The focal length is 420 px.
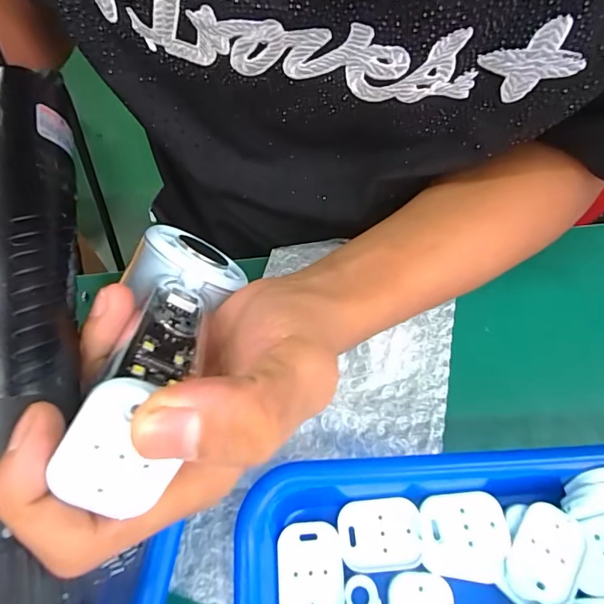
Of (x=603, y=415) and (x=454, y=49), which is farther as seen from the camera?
(x=603, y=415)

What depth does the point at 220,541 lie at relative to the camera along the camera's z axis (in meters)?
0.20

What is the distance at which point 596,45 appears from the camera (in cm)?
16.2

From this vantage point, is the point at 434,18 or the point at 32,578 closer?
the point at 32,578

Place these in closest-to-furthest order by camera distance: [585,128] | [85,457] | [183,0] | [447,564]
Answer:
[85,457] < [183,0] < [447,564] < [585,128]

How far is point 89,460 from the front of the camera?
0.11 meters

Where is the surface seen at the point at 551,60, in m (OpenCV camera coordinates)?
(0.101, -0.098, 0.171)

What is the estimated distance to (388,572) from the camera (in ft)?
0.64

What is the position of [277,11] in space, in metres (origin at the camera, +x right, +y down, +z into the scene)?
(-0.010, -0.115, 0.168)

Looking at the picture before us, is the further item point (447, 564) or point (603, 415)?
point (603, 415)

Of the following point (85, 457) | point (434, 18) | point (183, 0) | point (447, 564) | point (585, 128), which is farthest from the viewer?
point (585, 128)

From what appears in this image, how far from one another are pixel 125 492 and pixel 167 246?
0.11 metres

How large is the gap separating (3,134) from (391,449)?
0.725ft

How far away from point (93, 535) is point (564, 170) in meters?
0.28

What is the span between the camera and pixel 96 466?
111mm

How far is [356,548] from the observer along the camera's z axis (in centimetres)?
19.9

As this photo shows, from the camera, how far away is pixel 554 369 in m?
0.27

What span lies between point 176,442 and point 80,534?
4.0cm

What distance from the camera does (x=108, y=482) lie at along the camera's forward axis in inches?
4.45

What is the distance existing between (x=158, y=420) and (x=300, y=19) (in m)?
0.16

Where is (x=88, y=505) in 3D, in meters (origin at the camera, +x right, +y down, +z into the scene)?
(-0.057, 0.054, 0.113)

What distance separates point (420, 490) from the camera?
21.0cm
